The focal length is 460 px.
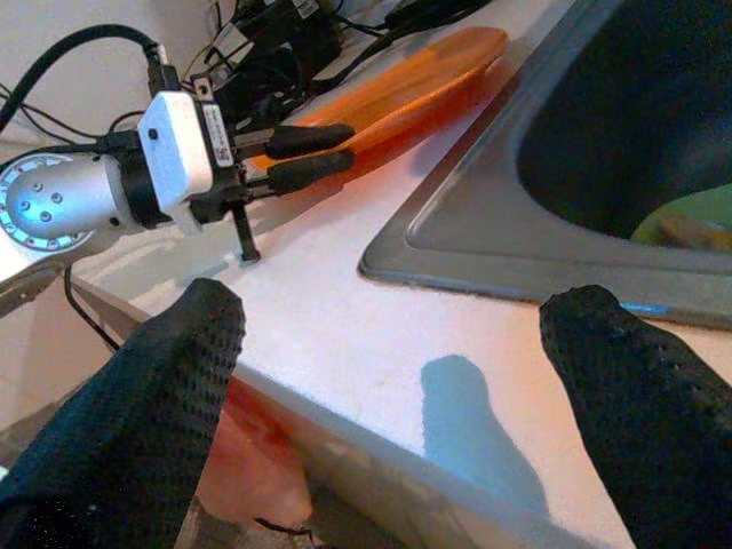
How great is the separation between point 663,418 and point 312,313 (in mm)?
183

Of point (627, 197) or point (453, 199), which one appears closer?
point (453, 199)

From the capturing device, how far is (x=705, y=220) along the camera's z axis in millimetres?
338

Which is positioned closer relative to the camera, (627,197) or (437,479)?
(437,479)

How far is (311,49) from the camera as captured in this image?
66.6 cm

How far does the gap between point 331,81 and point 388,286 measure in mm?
435

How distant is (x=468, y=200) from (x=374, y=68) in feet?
1.250

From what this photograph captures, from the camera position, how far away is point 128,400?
0.200ft

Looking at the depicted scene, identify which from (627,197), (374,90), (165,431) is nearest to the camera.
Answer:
(165,431)

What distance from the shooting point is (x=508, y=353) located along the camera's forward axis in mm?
156

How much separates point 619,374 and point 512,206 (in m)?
0.151

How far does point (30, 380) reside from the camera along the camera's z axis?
2.540ft

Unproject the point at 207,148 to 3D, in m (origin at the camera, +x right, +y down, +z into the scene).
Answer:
(-0.077, -0.059, 0.220)

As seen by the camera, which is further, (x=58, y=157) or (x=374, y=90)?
(x=374, y=90)

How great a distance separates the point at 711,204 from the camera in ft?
1.138

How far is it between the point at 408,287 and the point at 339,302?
40 millimetres

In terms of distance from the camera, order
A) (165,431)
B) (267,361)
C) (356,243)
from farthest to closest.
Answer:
(356,243) → (267,361) → (165,431)

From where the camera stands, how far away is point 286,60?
66.5 cm

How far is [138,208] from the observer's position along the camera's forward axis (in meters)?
0.265

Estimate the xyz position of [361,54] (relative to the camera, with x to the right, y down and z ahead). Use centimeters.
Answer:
(-0.6, -25.9, 54.4)

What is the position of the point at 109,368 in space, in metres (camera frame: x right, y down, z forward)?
(-0.038, 0.015, 0.068)

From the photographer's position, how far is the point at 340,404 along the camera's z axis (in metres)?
0.181
